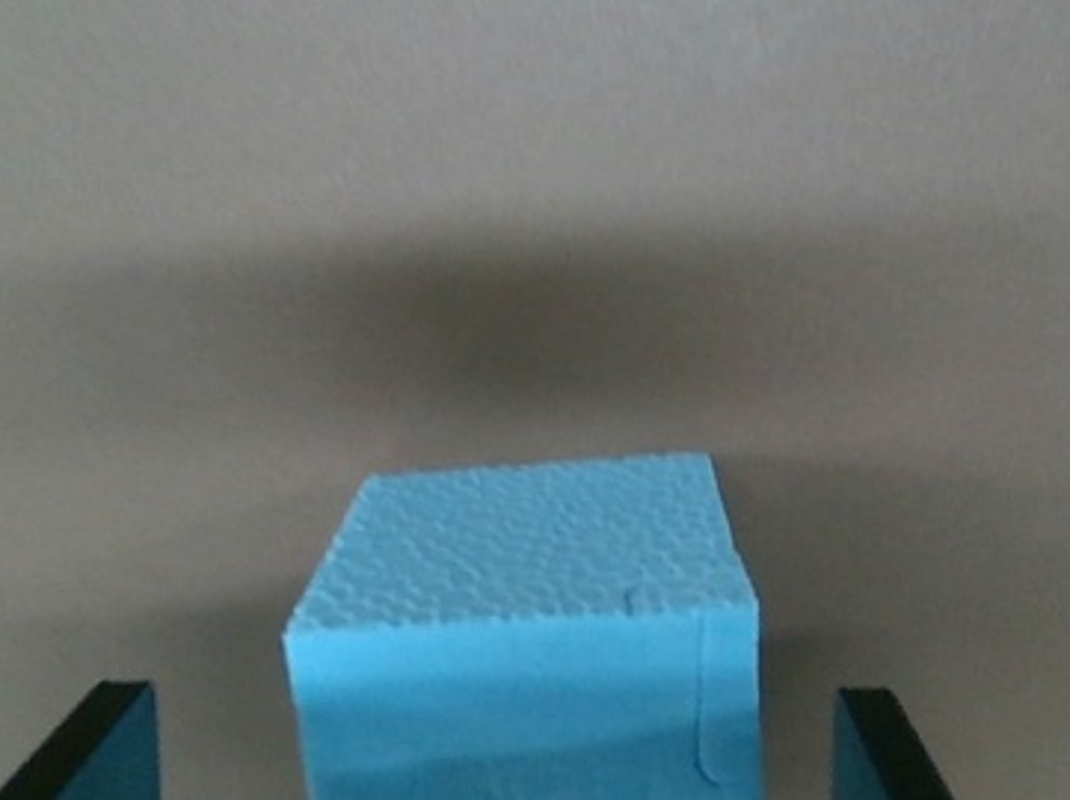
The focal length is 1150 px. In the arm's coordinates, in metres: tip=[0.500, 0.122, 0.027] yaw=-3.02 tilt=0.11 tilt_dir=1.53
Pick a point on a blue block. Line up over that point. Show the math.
Blue block: pixel (526, 724)
Going straight down, the gripper lands at: (500, 710)
Error right in the image ≈ 0.006 m
Error up in the image ≈ 0.013 m
Image right, in the arm's axes = (cos(yaw), sin(yaw)) = (cos(-3.02), sin(-3.02)) = (-0.993, -0.121)
Image up, in the arm's axes = (-sin(yaw), cos(yaw)) = (0.121, -0.993)
Move = error right × image right + error up × image up = 0.006 × (-0.993, -0.121) + 0.013 × (0.121, -0.993) = (-0.004, -0.014) m
New position = tip + move = (0.500, 0.122) + (-0.004, -0.014) = (0.496, 0.108) m
Distance to move = √((-0.004)² + (-0.014)²) = 0.015 m
Lined up already (within 0.02 m)? 0.015 < 0.02, so yes
